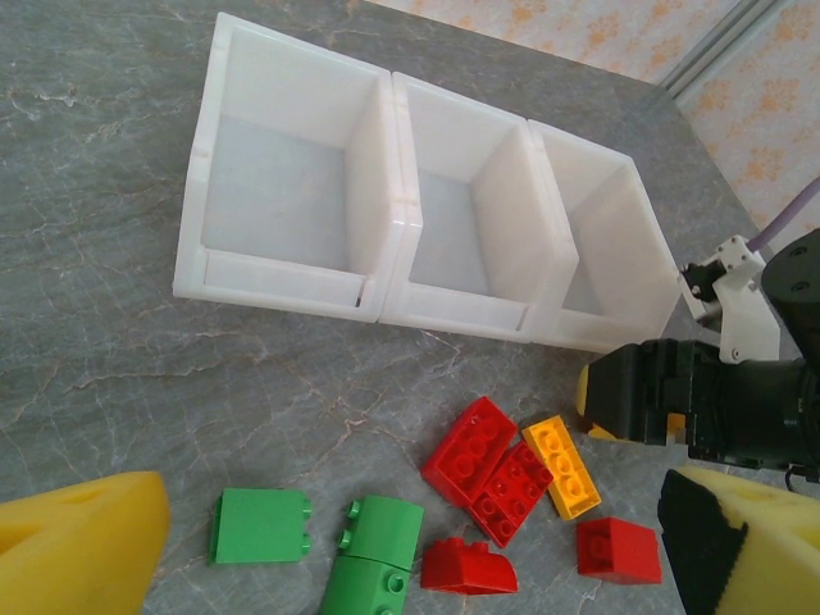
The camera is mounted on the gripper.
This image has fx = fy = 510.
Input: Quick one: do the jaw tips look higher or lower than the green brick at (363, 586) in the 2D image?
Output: higher
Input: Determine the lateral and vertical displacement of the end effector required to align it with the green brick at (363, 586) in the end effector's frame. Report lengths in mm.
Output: left 22 millimeters and down 157 millimeters
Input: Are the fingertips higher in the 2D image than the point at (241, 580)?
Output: yep
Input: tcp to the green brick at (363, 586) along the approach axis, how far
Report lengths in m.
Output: 0.092 meters
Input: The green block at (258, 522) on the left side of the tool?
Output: yep
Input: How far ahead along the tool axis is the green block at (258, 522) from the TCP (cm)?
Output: 9.5 centimeters
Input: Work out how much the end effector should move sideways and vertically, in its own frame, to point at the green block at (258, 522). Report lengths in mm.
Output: left 70 millimeters and down 118 millimeters
